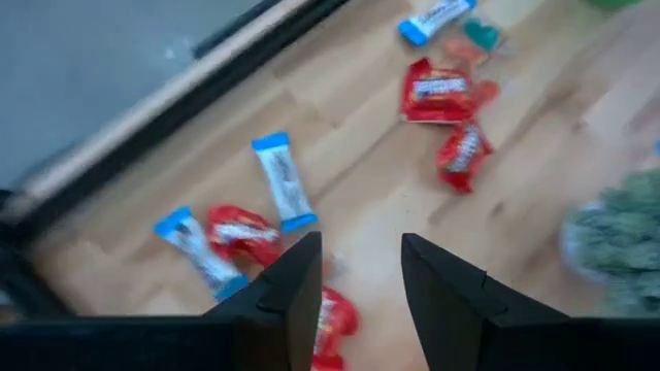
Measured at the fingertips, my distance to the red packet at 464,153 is twenty-six centimetres.
